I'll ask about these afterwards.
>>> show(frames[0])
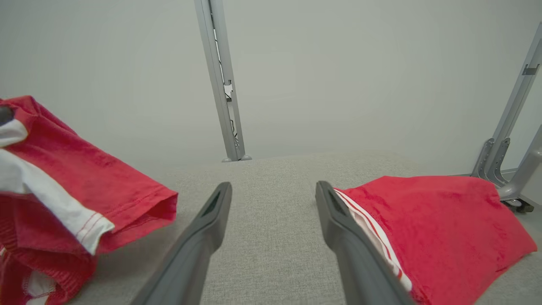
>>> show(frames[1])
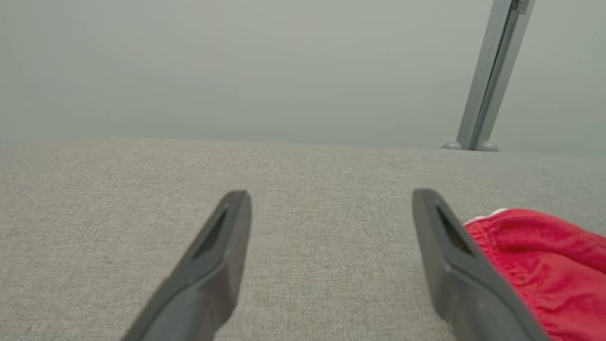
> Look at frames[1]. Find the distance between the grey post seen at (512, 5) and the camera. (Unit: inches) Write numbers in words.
twenty-five inches
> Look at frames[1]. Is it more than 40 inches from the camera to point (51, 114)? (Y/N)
N
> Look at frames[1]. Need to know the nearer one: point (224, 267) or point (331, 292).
point (224, 267)
